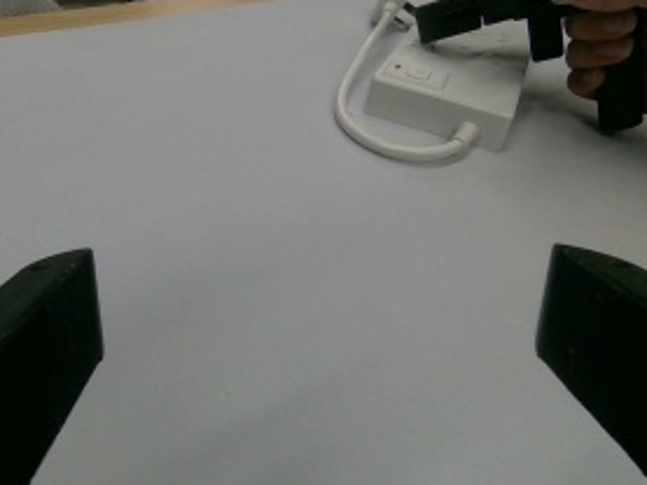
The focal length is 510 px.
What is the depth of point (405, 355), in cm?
19.6
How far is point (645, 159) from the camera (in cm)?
31.1
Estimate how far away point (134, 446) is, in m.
0.165
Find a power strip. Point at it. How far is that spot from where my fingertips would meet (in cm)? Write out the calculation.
Where the fingertips would meet: pixel (307, 274), depth ≈ 11.4 cm
Power strip: pixel (447, 82), depth ≈ 31.4 cm
Ahead = object depth - fingertip depth = 31.4 - 11.4 = 20.0 cm
Right of the fingertips ≈ 10.4 cm
Down from the fingertips ≈ -10.6 cm
Distance = √(ahead² + right² + down²) = √(20.0² + 10.4² + (-10.6)²) = 24.9 cm
